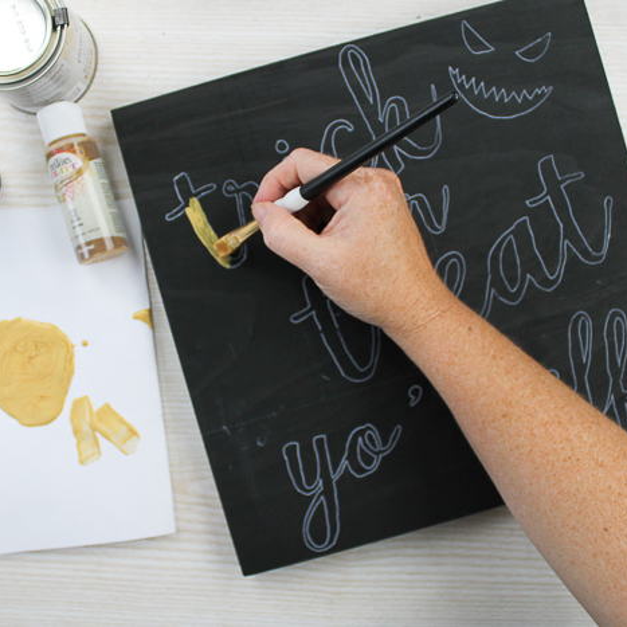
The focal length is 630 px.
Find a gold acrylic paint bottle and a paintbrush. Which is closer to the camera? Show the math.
Gold acrylic paint bottle: at (81, 184), depth ≈ 40.2 cm
Paintbrush: at (340, 169), depth ≈ 34.2 cm
Depths: 34.2 < 40.2
Answer: paintbrush
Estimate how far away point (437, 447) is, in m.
0.417
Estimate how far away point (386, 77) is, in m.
0.427
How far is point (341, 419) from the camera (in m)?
0.416
